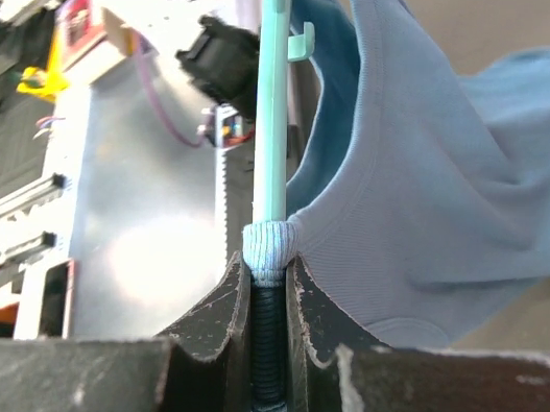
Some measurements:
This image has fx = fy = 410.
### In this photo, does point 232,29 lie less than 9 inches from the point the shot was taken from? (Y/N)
N

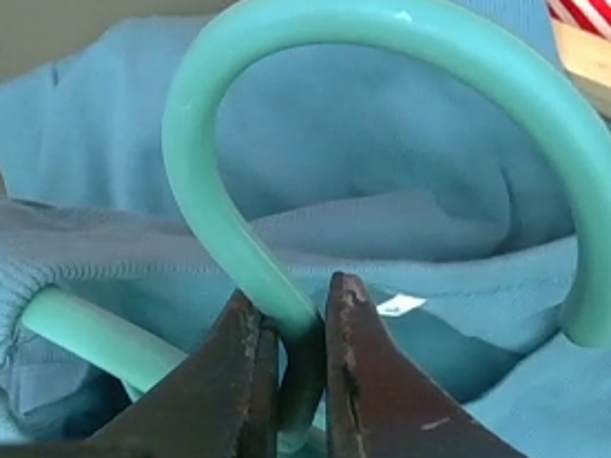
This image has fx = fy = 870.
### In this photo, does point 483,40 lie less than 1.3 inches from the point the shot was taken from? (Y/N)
N

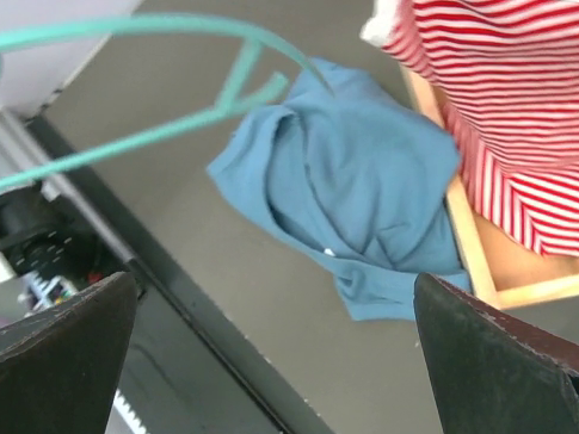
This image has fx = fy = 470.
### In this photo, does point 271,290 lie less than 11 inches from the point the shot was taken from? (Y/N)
N

